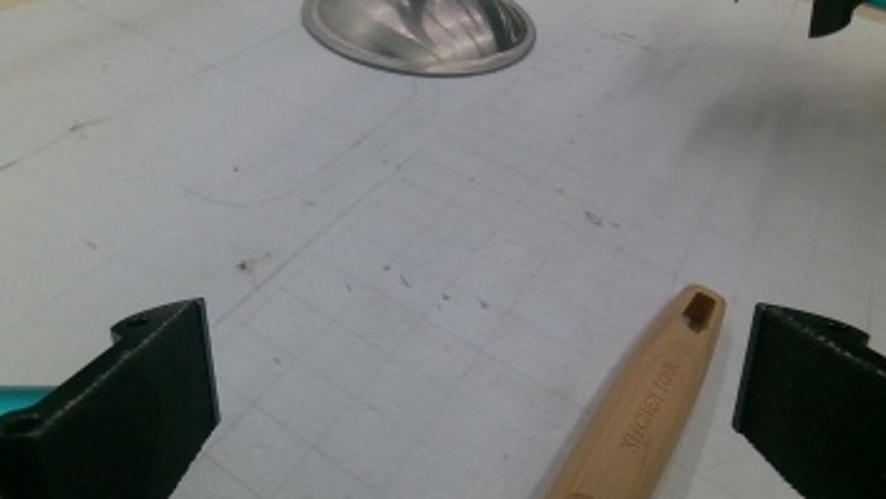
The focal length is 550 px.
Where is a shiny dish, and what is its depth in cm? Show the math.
Pixel: (419, 28)
Edges: (310, 34), (534, 34)
Apparent size = 534 - 310 = 224 px
Actual size ~ 14.0 cm
Depth = focal length * actual size / apparent size = 550 * 14.0 / 224 = 34.4 cm
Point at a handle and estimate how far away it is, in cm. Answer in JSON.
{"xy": [633, 432], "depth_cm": 15.0}
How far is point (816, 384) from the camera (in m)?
0.08
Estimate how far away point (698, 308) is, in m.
0.20
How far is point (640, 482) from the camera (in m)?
0.14
